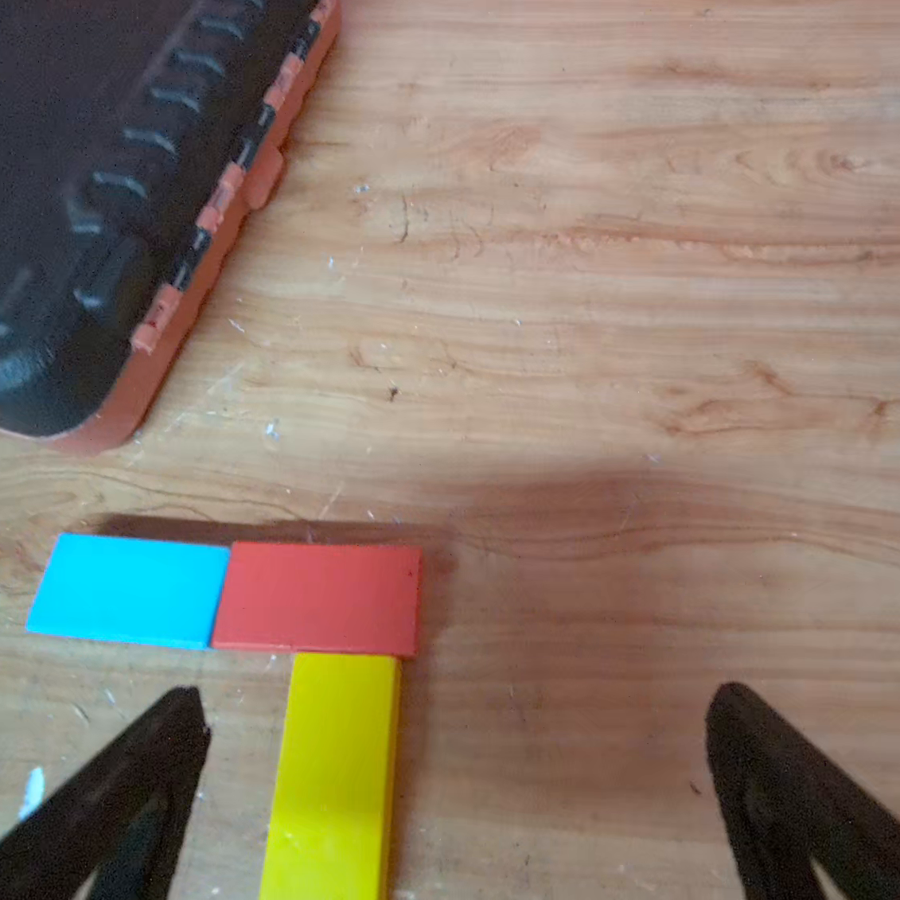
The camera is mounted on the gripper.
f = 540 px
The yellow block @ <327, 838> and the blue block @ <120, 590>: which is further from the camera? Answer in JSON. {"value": "blue block"}
